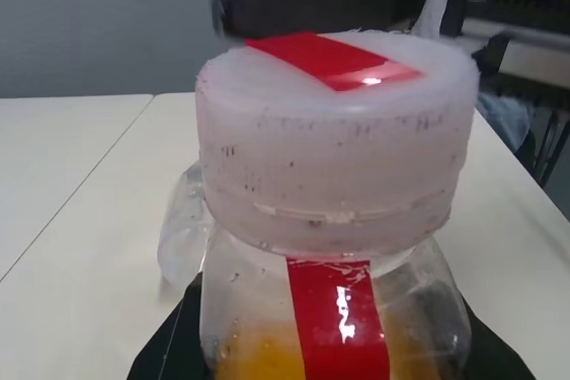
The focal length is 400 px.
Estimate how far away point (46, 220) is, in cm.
29.2
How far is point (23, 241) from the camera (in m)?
0.273
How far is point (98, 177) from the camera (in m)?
0.341
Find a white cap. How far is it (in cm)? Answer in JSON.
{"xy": [315, 170], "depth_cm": 5.3}
